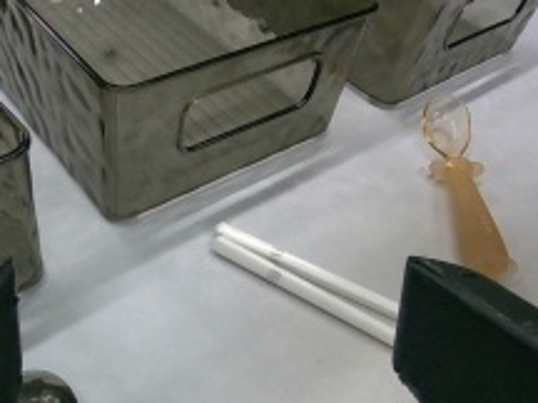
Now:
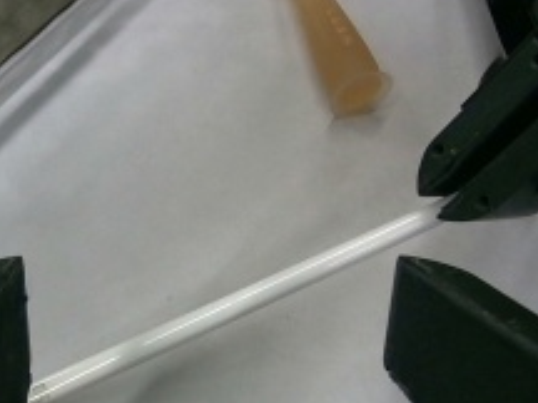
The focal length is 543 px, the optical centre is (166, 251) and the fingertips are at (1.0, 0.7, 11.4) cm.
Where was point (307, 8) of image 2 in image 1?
[460, 201]
